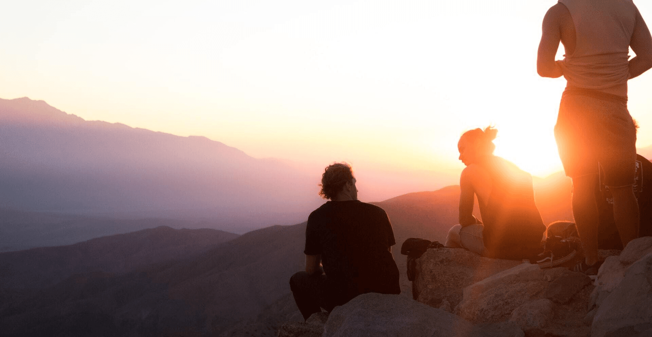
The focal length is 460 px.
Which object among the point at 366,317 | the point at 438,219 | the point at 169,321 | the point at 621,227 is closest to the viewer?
the point at 366,317

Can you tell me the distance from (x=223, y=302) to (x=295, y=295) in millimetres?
44163

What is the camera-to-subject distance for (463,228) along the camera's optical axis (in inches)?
210

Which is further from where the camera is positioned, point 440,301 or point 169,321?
point 169,321

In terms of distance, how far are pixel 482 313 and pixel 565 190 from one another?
76.0 feet

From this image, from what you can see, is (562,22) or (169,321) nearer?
(562,22)

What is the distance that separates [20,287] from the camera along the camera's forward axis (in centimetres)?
7575

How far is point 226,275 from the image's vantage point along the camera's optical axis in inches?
1980

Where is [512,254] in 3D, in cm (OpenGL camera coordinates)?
(193, -90, -483)

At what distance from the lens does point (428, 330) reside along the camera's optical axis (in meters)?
2.83

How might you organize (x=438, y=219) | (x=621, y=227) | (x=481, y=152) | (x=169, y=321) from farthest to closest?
(x=169, y=321), (x=438, y=219), (x=481, y=152), (x=621, y=227)

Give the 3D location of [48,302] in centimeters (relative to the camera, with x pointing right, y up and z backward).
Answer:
(-3529, -1707, -5919)

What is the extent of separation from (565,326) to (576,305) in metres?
0.34

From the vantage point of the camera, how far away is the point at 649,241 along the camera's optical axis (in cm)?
320

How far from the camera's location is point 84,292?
2410 inches

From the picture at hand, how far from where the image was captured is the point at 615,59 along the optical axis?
3.33m

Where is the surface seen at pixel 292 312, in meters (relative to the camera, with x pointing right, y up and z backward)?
(-2.11, -8.96, -29.00)

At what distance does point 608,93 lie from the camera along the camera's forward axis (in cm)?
333

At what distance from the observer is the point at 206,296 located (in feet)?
157

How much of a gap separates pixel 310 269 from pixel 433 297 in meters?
1.95

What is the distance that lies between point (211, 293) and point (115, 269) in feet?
132

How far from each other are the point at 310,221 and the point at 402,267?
1197 centimetres
